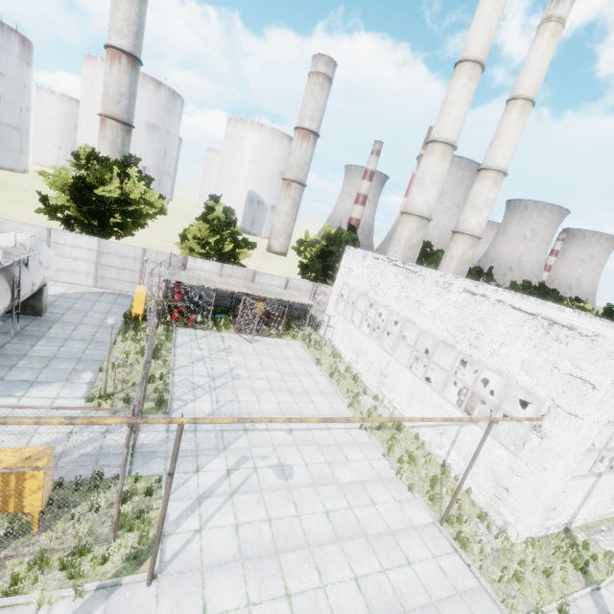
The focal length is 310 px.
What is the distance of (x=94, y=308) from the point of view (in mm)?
19703

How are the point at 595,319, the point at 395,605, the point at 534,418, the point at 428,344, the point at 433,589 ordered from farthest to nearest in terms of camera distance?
the point at 595,319, the point at 428,344, the point at 534,418, the point at 433,589, the point at 395,605

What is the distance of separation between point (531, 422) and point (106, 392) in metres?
16.6

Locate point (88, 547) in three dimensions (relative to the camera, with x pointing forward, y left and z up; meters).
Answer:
(7.01, 4.98, -5.49)

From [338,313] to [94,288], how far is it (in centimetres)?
1856

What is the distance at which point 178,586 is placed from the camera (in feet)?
23.6

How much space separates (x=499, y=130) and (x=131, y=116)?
6112 centimetres

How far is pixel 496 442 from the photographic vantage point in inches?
480

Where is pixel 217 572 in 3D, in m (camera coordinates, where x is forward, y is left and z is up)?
(7.69, 2.25, -6.64)

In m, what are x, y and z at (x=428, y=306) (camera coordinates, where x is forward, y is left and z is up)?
(16.41, -6.49, 0.03)

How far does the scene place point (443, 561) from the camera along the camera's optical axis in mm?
9664

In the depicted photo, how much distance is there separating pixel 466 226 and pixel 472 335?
20765 mm

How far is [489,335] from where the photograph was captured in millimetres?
13117

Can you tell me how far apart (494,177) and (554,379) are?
83.0 feet

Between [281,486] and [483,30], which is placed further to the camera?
[483,30]

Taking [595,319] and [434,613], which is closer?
[434,613]

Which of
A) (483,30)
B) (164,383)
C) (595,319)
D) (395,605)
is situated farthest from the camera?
(595,319)

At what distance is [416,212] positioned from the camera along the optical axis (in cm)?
2745

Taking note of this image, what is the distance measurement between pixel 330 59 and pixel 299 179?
949 inches

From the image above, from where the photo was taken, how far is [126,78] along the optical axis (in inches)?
2131

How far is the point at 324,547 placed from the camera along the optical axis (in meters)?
9.05

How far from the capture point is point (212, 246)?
1001 inches

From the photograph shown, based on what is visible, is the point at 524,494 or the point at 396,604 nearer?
the point at 396,604
